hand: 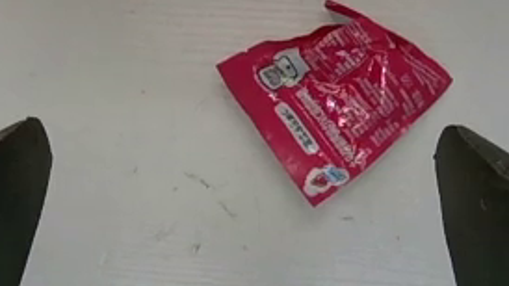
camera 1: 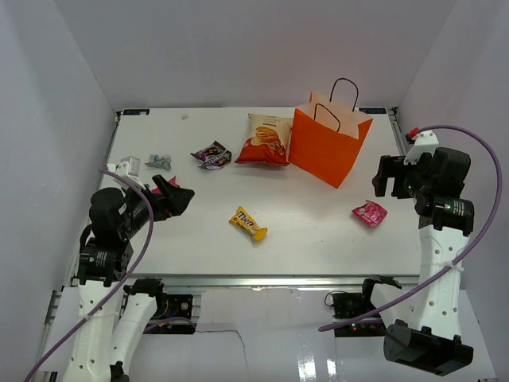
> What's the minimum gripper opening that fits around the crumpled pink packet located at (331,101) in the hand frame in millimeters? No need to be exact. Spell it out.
ninety-one millimetres
